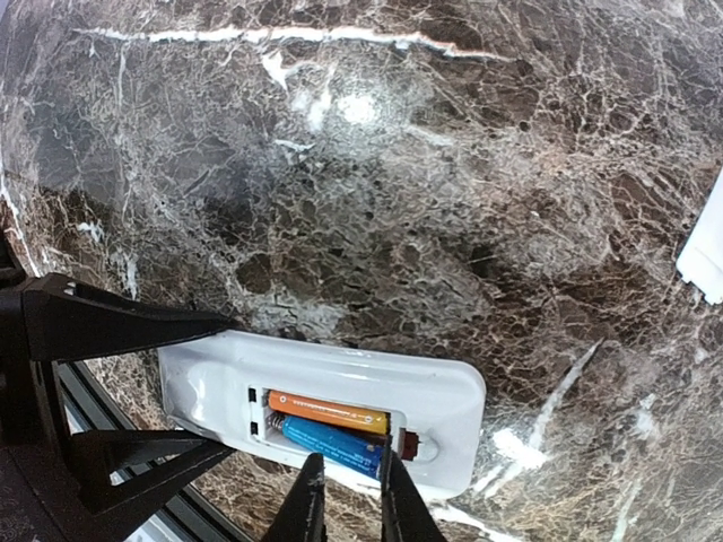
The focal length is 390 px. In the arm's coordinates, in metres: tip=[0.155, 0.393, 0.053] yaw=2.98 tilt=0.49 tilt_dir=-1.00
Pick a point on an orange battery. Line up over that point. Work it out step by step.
Orange battery: at (359, 418)
Spot straight below the gripper: (376, 432)
Offset right in the picture ≈ -0.006 m
Offset up in the picture ≈ 0.004 m
Picture right, in the arm's axes = (cos(yaw), sin(yaw)) = (cos(2.98), sin(2.98)) = (-0.987, 0.161)
Picture up, in the arm's axes = (-sin(yaw), cos(yaw)) = (-0.161, -0.987)
Move = offset right · picture right + offset up · picture up = -0.006 · (-0.987, 0.161) + 0.004 · (-0.161, -0.987) = (0.005, -0.005) m
New position = tip + move = (0.155, 0.393) + (0.005, -0.005) = (0.160, 0.388) m
Length of the move = √(0.005² + (-0.005)²) = 0.007 m
Lined up to begin with (within 0.02 m)? 0.007 < 0.02, so yes
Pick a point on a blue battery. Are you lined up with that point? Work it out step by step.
Blue battery: at (350, 451)
Spot straight below the gripper: (376, 432)
Offset right in the picture ≈ -0.008 m
Offset up in the picture ≈ -0.007 m
Picture right, in the arm's axes = (cos(yaw), sin(yaw)) = (cos(2.98), sin(2.98)) = (-0.987, 0.161)
Picture up, in the arm's axes = (-sin(yaw), cos(yaw)) = (-0.161, -0.987)
Move = offset right · picture right + offset up · picture up = -0.008 · (-0.987, 0.161) + (-0.007) · (-0.161, -0.987) = (0.009, 0.006) m
New position = tip + move = (0.155, 0.393) + (0.009, 0.006) = (0.164, 0.399) m
Length of the move = √(0.009² + 0.006²) = 0.011 m
Lined up (within 0.02 m)? 0.011 < 0.02, so yes
